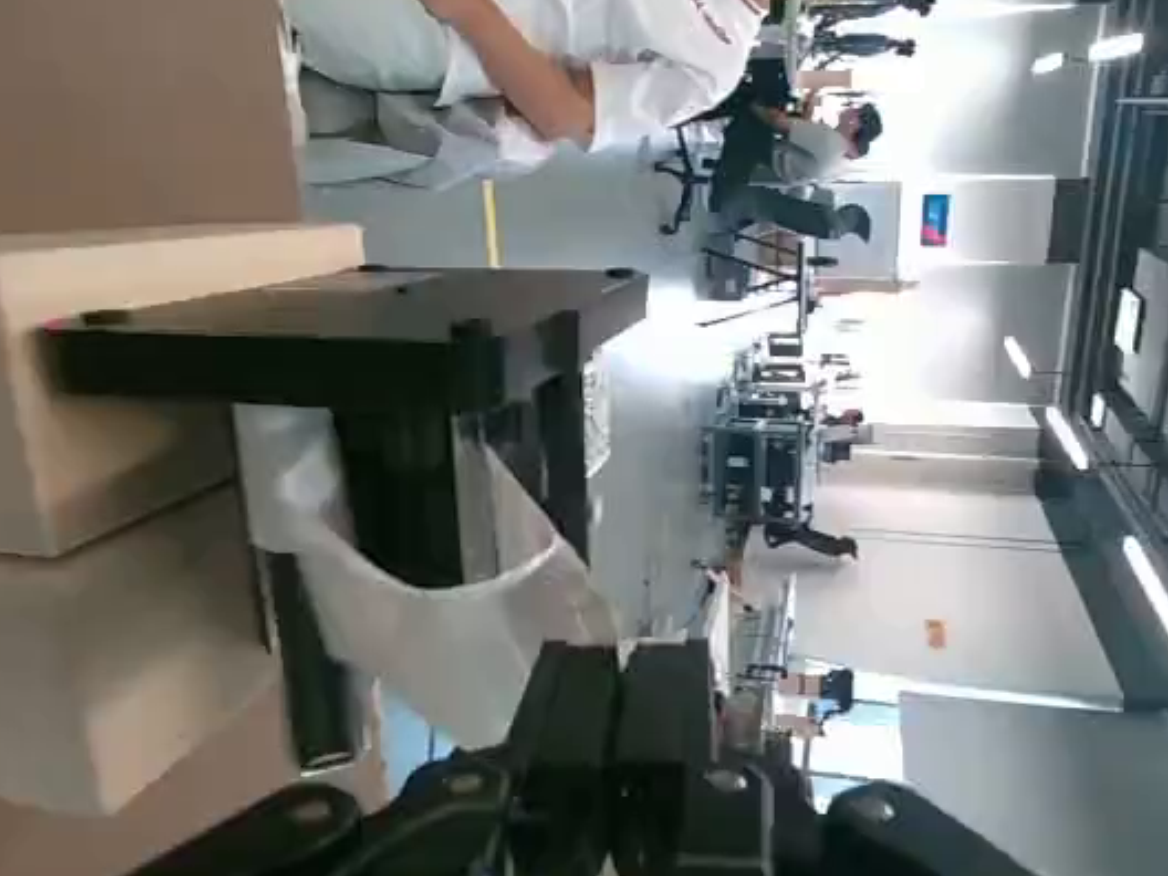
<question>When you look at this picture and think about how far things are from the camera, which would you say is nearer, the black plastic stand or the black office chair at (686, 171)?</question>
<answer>black plastic stand</answer>
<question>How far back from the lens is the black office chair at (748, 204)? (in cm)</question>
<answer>464</answer>
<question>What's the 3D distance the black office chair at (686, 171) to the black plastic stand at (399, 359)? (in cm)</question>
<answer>465</answer>
